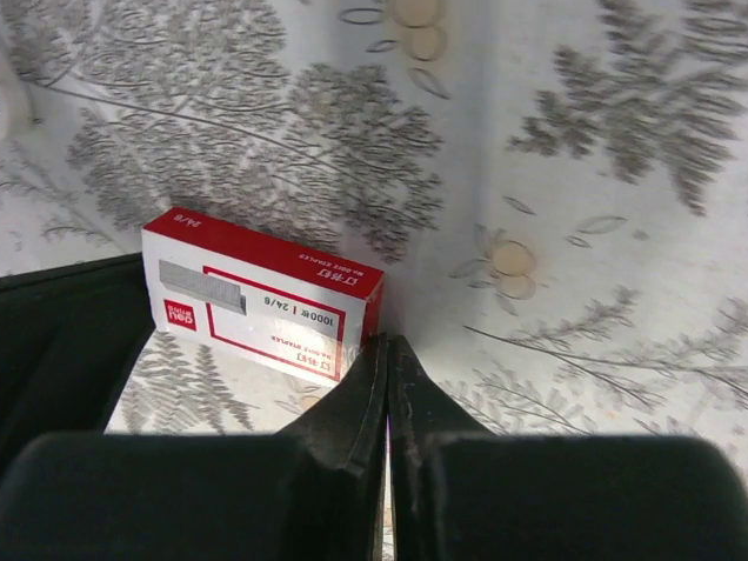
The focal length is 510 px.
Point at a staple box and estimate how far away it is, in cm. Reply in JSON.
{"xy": [260, 296], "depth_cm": 14.0}
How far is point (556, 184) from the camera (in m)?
0.11
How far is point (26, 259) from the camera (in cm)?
19.9
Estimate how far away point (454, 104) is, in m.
0.11
